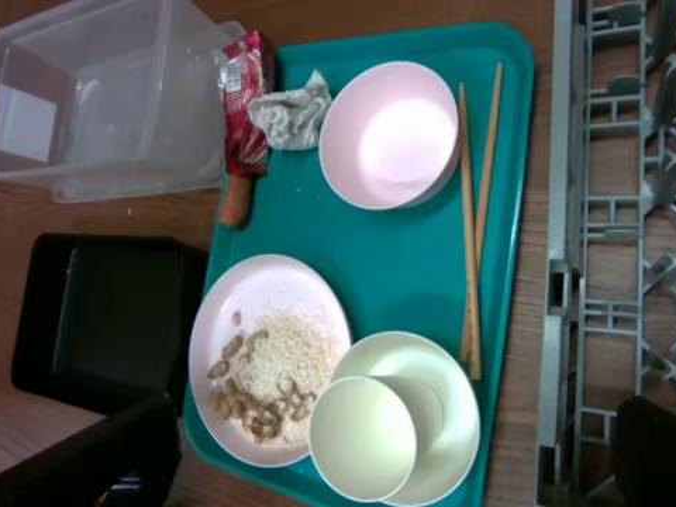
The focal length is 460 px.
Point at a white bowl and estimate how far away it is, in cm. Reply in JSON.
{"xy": [390, 121], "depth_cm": 39.0}
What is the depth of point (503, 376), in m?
0.339
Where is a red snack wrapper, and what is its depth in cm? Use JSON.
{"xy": [249, 51], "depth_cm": 44.1}
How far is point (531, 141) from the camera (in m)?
0.352
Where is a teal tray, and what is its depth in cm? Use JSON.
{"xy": [385, 254], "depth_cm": 39.3}
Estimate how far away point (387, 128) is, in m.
0.392
